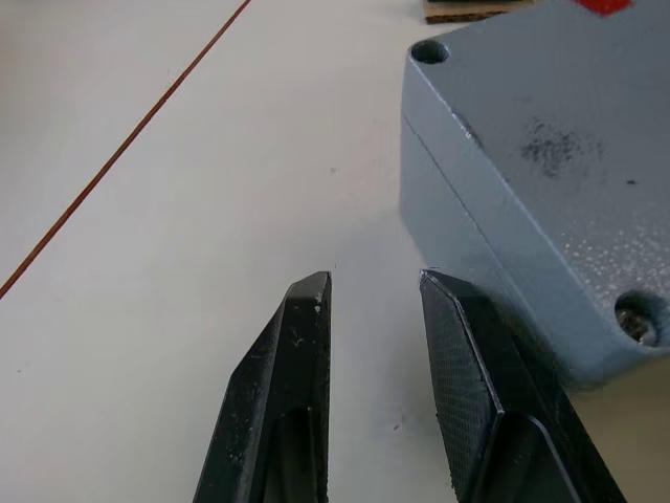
Question: Camera distance of pixel [516, 99]? In centimeters, please. Round it.
Answer: About 8 centimetres.

Question: Straight-line distance, pixel [487, 296] to pixel [611, 66]? In centimeters, please. Round it.
Answer: About 5 centimetres.

Question: Tell me the distance from the viewpoint to pixel [635, 204]. In centimeters, please. Round it.
Answer: About 6 centimetres.

Question: If I'm looking through this camera, how far away is pixel [611, 66]? In centimeters, please. Round it.
Answer: About 8 centimetres.

Question: If I'm looking through this camera, how far away is pixel [330, 260]? In centimeters, please. Round it.
Answer: About 12 centimetres.

Question: Kindly provide the distance between pixel [635, 204] and pixel [330, 260]. In centimeters, please. Round it.
Answer: About 8 centimetres.

